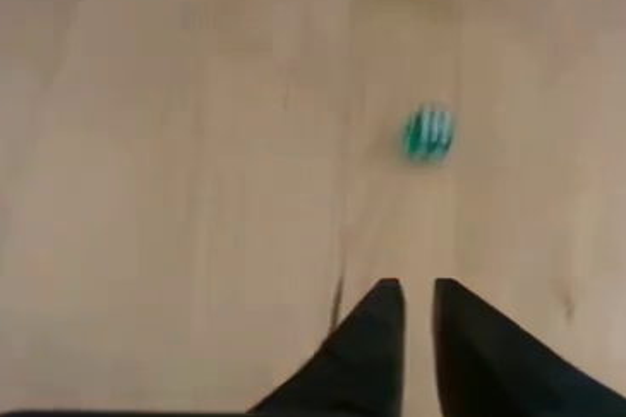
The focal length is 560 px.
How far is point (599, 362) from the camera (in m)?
0.211
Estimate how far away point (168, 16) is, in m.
0.203
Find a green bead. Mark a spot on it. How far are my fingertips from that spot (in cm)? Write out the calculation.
Where the fingertips would meet: pixel (411, 303), depth: about 11.0 cm
Green bead: pixel (427, 134), depth: about 21.1 cm
Forward = object depth - fingertip depth = 21.1 - 11.0 = 10.1 cm
Right of the fingertips: about 1.6 cm
Down from the fingertips: about -4.6 cm
Total distance = sqrt(forward^2 + right^2 + down^2) = sqrt(10.1^2 + 1.6^2 + (-4.6)^2) = 11.2 cm
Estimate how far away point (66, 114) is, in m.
0.178
